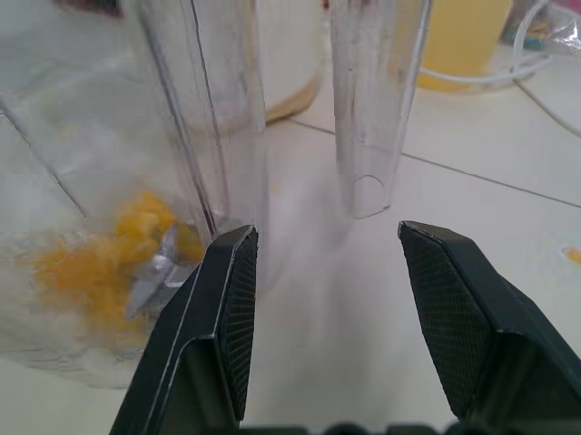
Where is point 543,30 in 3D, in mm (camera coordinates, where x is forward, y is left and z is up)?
(370, -262, 195)

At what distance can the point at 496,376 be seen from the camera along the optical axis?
6.2cm

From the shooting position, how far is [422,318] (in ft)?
0.291

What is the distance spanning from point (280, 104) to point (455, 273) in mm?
240

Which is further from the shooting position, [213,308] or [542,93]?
[542,93]

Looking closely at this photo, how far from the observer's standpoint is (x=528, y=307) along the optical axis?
0.206 feet

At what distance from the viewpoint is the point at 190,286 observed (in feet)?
0.228

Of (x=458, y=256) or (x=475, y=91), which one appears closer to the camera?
(x=458, y=256)

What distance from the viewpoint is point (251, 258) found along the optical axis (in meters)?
0.091

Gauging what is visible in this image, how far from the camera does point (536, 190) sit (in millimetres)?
240

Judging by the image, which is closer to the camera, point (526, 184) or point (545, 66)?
point (526, 184)

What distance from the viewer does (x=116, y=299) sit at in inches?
6.90

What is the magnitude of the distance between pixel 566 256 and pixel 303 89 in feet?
0.709

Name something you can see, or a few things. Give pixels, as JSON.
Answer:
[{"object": "clear plastic blender jar", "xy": [195, 119]}]

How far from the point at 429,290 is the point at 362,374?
0.301 ft

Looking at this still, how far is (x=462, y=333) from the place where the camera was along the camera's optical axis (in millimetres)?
67

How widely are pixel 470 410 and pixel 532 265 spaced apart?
170 millimetres

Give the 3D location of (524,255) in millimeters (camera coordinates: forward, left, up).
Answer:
(206, -135, -20)
